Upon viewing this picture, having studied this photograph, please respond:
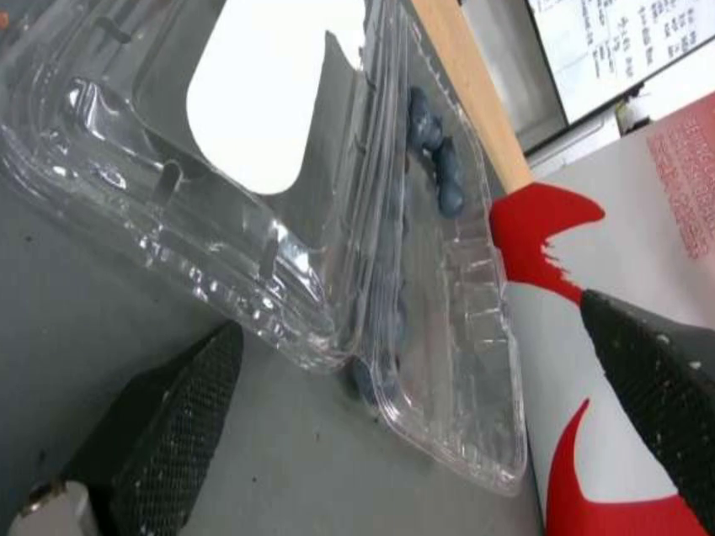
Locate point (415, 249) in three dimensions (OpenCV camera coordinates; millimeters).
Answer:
(32, -7, 225)

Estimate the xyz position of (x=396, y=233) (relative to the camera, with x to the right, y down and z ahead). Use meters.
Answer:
(0.019, -0.012, 0.194)

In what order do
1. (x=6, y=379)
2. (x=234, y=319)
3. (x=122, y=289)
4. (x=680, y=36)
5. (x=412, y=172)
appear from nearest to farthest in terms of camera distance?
(x=6, y=379) → (x=122, y=289) → (x=234, y=319) → (x=412, y=172) → (x=680, y=36)

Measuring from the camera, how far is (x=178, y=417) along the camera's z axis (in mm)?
86

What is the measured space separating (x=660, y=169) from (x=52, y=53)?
1.187ft

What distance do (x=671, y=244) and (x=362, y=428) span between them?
10.05 inches

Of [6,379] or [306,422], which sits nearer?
[6,379]

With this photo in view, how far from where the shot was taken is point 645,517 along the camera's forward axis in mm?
250

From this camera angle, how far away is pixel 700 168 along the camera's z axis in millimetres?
280

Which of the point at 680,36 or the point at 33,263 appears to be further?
the point at 680,36

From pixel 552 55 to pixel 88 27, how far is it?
9.137 ft

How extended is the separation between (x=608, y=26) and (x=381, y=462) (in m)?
2.815

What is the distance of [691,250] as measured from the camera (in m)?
0.266

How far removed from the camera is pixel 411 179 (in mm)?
240

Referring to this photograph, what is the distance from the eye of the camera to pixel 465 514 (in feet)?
0.665

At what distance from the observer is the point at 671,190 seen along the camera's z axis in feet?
0.949

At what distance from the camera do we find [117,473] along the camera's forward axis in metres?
0.069

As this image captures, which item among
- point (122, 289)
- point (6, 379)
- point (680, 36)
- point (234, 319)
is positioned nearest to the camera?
point (6, 379)

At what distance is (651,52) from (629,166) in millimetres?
2668

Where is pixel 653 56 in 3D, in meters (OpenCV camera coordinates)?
(1.741, -0.931, 2.348)

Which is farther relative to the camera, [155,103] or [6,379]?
[155,103]

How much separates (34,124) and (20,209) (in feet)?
0.053

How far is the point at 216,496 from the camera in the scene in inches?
4.06
